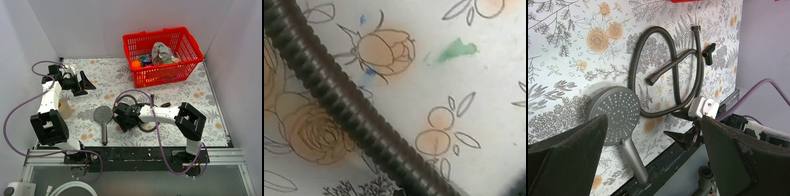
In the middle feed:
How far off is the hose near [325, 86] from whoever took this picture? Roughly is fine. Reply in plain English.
It's roughly 129 millimeters from the lens.

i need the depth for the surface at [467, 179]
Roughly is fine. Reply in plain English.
160 millimeters.

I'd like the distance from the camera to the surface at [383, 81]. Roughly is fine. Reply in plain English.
Approximately 144 millimeters.

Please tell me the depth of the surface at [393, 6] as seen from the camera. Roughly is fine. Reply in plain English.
Its depth is about 135 millimeters.

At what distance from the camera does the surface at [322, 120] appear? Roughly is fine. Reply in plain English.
148 millimeters from the camera.

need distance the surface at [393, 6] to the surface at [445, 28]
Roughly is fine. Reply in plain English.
I'd say 18 millimeters.

